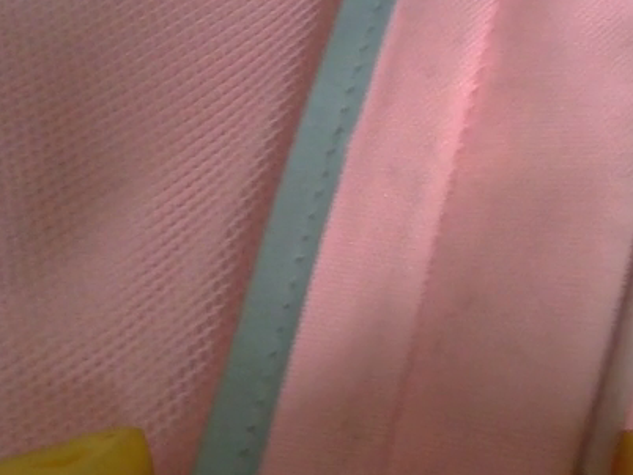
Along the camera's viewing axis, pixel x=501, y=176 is 95mm out.
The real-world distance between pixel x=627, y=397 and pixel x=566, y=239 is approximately 26mm.
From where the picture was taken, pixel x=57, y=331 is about 90mm away.
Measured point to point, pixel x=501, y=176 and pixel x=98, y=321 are 63mm apart.
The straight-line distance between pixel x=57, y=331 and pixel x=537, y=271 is 70mm.
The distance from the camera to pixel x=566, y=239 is 91mm.
